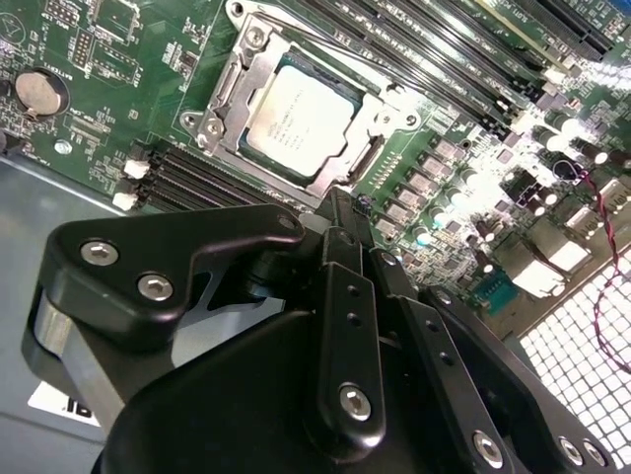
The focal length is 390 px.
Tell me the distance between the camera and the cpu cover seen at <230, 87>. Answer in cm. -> Roughly 17.9 cm.
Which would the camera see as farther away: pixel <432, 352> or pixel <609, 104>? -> Pixel <609, 104> is the more distant one.
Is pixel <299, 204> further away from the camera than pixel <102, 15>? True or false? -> true
